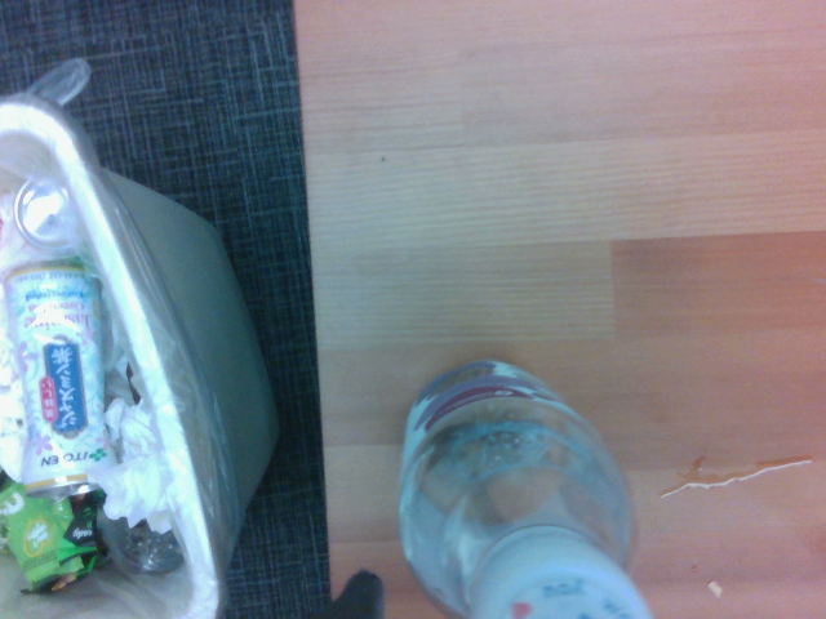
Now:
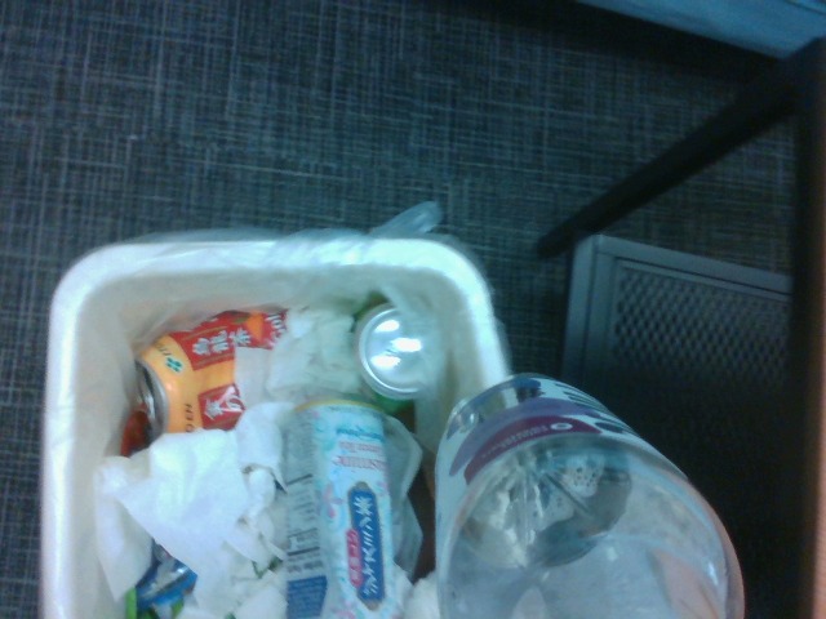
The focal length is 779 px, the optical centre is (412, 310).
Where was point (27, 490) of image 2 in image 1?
out of view
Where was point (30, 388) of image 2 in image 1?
out of view
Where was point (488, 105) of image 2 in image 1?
out of view
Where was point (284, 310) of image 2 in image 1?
out of view
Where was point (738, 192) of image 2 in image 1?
out of view
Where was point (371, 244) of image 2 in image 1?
out of view
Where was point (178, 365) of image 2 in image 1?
out of view
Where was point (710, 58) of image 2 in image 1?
out of view
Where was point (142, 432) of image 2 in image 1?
out of view
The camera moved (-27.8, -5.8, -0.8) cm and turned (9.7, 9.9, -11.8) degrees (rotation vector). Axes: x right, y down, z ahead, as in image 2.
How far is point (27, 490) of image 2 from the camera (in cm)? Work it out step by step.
Same point in image 1: out of view, so can't triangulate
Estimated depth ≈ 71.0 cm
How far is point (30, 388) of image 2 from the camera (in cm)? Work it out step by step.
Same point in image 1: out of view, so can't triangulate
Estimated depth ≈ 71.6 cm
